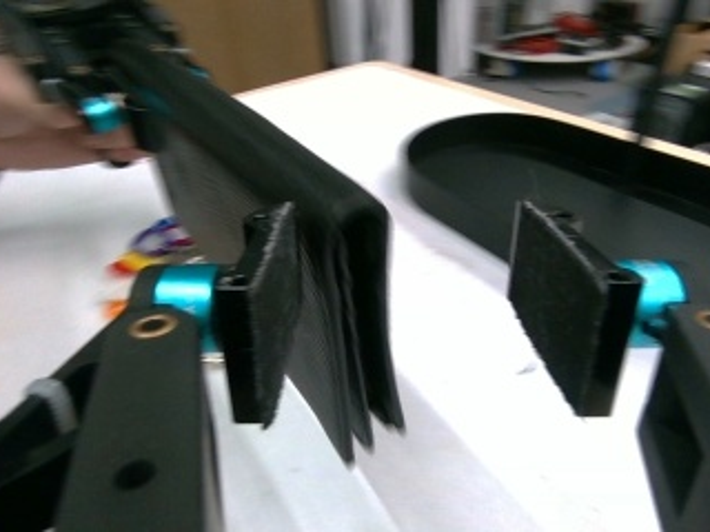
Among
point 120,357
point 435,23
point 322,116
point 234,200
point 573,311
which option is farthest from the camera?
point 435,23

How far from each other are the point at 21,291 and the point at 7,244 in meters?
0.077

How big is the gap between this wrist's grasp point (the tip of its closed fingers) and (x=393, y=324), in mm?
156

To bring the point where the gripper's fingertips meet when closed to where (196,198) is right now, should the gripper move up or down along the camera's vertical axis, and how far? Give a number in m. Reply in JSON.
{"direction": "up", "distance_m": 0.035}

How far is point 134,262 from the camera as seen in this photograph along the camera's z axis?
32.8 centimetres

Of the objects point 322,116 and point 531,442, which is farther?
point 322,116

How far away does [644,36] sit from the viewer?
98.62 inches

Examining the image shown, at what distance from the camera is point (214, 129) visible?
6.30 inches

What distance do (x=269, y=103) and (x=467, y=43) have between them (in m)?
2.248

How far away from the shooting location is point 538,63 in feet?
8.570

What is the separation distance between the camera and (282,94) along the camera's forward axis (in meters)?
0.646

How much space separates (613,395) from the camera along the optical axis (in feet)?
0.279

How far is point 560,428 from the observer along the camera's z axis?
20.5 cm

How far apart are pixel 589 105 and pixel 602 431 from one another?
7.618 ft

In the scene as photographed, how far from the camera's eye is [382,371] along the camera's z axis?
0.448ft

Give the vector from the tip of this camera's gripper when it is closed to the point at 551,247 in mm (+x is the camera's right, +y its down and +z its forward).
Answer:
(27, -12, -18)

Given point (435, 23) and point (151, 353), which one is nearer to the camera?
point (151, 353)

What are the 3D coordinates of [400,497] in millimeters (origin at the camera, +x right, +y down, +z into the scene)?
(18, 91, 188)

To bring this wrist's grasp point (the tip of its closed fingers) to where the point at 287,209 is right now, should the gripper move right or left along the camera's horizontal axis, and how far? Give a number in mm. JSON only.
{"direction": "left", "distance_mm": 27}

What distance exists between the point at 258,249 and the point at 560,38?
300.8 cm

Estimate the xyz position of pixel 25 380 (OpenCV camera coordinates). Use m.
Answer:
(-0.174, 0.060, 0.256)

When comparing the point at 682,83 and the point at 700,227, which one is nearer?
the point at 700,227

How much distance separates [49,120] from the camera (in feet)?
0.907

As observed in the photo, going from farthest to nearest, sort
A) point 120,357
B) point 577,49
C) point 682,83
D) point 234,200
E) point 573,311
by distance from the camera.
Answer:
1. point 577,49
2. point 682,83
3. point 234,200
4. point 573,311
5. point 120,357

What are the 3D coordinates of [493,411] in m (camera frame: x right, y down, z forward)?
(0.063, 0.066, 0.215)

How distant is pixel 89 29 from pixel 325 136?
0.278 m

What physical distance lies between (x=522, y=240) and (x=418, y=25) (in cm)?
191.9
